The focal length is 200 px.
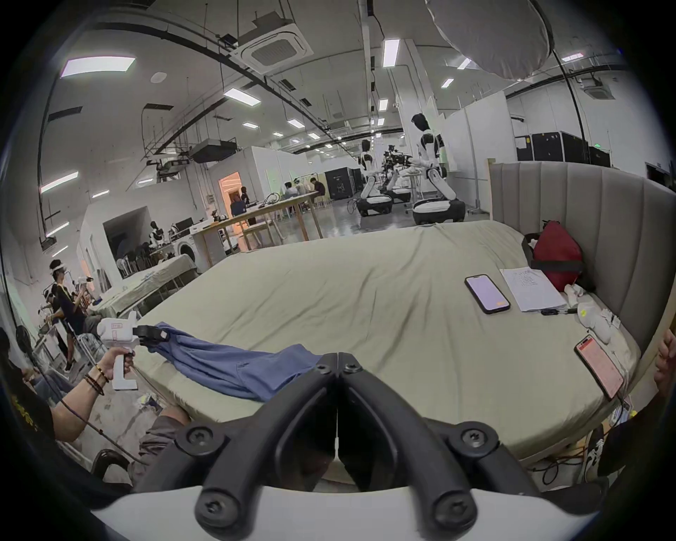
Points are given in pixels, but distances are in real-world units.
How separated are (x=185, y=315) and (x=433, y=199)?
2.886 m

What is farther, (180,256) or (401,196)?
(401,196)

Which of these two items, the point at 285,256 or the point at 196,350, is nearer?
the point at 196,350

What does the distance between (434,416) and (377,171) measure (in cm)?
390.6

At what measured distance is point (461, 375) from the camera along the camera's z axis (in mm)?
278

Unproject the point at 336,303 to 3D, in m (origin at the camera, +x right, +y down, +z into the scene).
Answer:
(-0.006, 0.096, 0.575)

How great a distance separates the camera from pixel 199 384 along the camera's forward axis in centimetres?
35.6

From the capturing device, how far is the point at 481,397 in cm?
22.6

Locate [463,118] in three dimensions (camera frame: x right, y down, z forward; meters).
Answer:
(2.029, -2.453, 2.174)

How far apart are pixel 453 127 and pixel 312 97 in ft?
23.068

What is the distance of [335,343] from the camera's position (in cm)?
43.1

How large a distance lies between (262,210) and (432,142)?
214.8 cm

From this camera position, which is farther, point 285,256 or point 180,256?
point 180,256

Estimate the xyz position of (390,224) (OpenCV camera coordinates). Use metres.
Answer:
(0.852, -0.763, 3.142)

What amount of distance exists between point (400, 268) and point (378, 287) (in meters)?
0.135

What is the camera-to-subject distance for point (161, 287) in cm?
156.3

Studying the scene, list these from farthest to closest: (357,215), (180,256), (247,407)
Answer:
(357,215) → (180,256) → (247,407)

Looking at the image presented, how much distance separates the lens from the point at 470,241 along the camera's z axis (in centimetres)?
75.2

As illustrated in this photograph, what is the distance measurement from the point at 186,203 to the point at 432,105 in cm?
837.5

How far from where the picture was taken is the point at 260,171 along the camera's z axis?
21.289 feet

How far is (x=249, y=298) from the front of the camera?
72.9 cm

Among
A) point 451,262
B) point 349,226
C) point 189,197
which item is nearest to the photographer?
point 451,262

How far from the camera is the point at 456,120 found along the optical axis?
240.5cm
